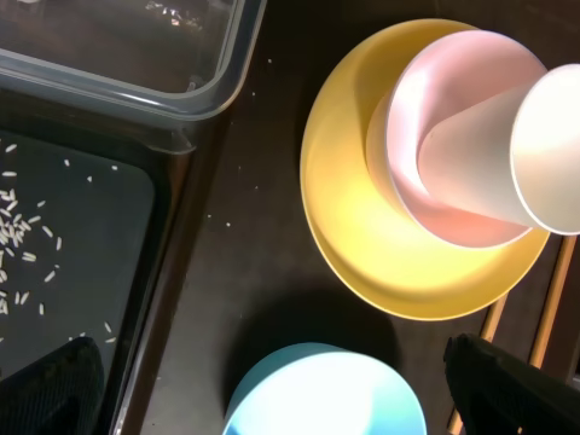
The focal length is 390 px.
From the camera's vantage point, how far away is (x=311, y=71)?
0.796ft

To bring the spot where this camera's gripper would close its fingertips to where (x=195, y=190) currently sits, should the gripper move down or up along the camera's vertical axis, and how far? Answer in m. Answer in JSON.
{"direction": "up", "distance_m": 0.050}

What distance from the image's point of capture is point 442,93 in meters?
0.250

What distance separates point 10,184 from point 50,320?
0.077 metres

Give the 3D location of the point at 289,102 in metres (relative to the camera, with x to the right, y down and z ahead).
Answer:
(-0.001, -0.070, 0.240)

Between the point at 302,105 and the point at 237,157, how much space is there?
5.2 centimetres

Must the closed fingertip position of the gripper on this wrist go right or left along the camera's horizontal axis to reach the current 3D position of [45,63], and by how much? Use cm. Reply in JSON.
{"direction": "left", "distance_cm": 7.0}

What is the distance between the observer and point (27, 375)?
0.225 ft

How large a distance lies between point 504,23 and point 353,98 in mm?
133

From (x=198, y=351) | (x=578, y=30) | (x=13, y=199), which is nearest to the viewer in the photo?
(x=13, y=199)

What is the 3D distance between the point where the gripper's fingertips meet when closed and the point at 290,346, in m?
0.157

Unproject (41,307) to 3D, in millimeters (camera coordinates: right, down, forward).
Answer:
(-136, 49, 207)

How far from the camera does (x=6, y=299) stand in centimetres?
20.2

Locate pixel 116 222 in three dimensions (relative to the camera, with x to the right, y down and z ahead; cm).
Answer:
(-9.8, 0.3, 21.6)

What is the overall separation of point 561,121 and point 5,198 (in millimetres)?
289

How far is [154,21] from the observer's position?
21.5 centimetres

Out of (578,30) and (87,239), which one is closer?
(87,239)

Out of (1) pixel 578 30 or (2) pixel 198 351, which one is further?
(1) pixel 578 30

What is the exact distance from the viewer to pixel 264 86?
0.770ft

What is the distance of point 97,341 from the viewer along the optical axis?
21.6cm

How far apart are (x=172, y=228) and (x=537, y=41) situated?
28.6 cm

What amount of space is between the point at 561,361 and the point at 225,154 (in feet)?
0.949

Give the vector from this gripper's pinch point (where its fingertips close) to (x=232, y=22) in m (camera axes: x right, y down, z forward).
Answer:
(-0.015, -0.104, 0.044)

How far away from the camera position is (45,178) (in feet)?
0.672

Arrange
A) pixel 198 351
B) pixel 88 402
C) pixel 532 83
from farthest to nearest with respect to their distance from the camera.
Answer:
pixel 198 351, pixel 532 83, pixel 88 402

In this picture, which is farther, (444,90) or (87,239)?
(444,90)

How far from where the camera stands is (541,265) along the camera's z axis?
297 mm
